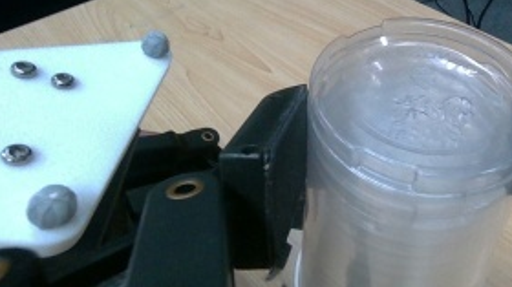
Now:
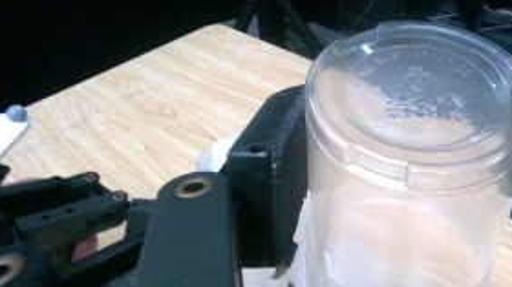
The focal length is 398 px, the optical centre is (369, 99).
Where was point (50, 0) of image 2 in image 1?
out of view
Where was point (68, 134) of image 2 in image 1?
hidden
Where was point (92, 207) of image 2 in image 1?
moved
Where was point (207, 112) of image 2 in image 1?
[259, 36]
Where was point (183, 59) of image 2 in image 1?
out of view
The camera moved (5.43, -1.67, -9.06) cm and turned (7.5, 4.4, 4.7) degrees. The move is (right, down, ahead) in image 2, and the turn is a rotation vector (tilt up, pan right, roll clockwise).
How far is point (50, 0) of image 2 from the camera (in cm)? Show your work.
Same point in image 1: out of view, so can't triangulate
Depth: about 103.0 cm
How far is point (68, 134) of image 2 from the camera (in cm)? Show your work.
Same point in image 1: hidden, so can't triangulate
Depth: about 44.7 cm
